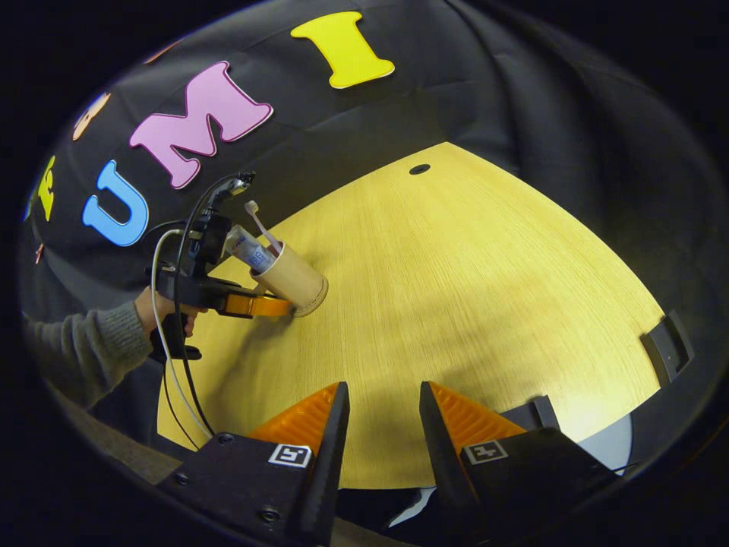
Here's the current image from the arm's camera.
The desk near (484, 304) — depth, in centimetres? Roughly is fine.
24cm.
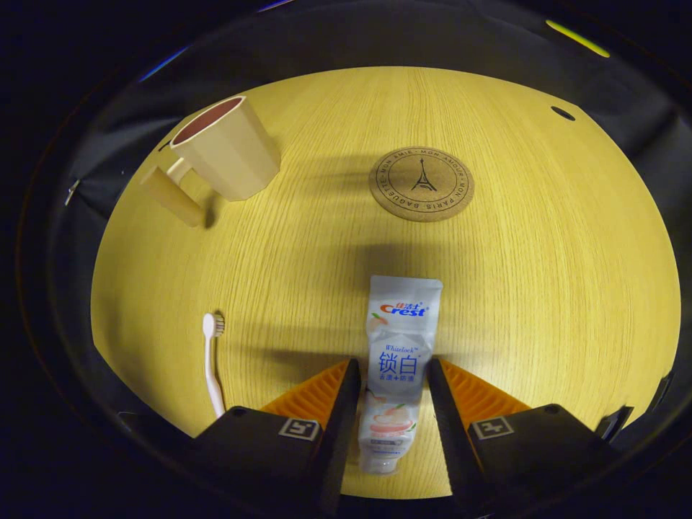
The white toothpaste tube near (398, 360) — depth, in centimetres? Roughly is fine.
13cm.
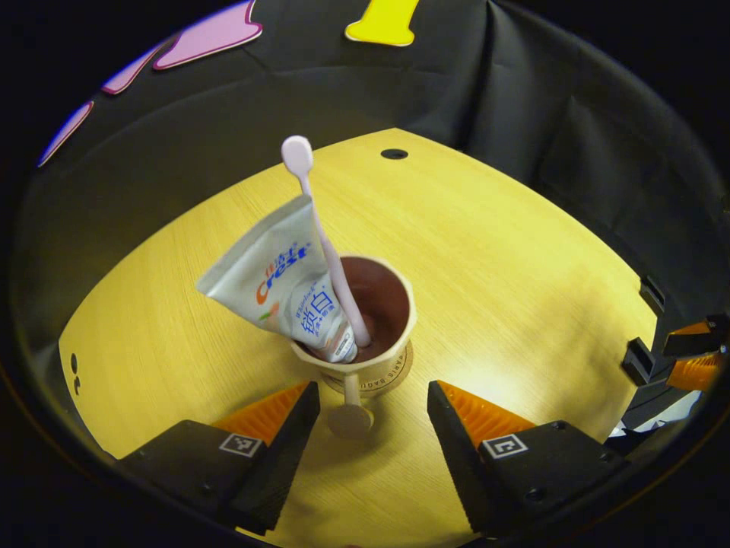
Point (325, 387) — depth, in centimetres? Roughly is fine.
20cm.
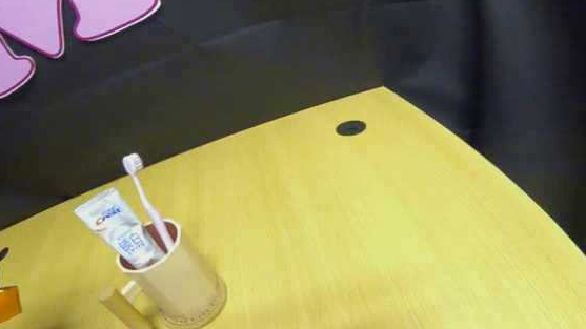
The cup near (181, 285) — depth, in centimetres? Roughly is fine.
30cm.
